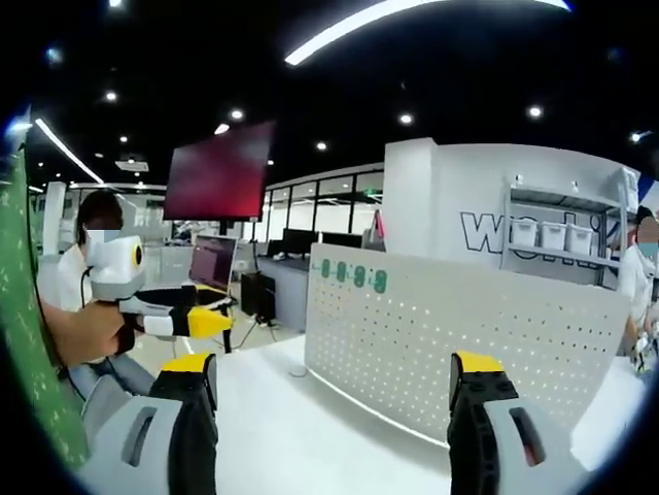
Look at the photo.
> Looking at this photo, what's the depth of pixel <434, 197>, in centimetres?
246.4 centimetres or so.
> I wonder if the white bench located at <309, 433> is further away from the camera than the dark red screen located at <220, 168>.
no
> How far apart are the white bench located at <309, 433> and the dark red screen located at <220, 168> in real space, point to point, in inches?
Somewhere around 33.0 inches.
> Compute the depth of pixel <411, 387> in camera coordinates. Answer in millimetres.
The camera is 350 millimetres from pixel <411, 387>.
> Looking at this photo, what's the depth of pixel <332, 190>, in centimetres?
About 458.9 centimetres from the camera.
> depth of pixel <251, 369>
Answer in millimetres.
534 millimetres from the camera.
